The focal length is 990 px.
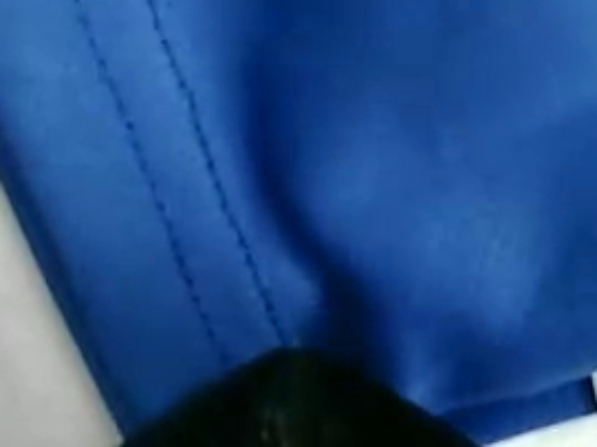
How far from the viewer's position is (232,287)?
11.7cm

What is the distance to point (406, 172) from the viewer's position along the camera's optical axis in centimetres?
11.0

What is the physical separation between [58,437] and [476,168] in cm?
6.3

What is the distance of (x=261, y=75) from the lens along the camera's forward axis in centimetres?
11.3

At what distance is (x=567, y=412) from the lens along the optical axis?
0.112 metres

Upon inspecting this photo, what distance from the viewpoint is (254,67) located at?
0.113 meters

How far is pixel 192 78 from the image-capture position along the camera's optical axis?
0.114 meters

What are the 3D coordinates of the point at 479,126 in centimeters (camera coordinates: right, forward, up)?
(2.0, 11.0, 1.1)

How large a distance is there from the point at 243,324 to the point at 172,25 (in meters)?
0.035

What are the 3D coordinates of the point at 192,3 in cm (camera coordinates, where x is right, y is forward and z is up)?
(-1.2, 11.3, 2.5)

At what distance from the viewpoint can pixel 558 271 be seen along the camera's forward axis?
0.360 ft

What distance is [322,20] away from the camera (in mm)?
111

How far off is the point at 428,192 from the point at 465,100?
1.1 cm

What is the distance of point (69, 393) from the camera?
0.126 metres

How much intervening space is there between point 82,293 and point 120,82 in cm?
2.5

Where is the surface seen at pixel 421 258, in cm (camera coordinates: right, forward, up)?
(1.4, 11.0, -0.4)
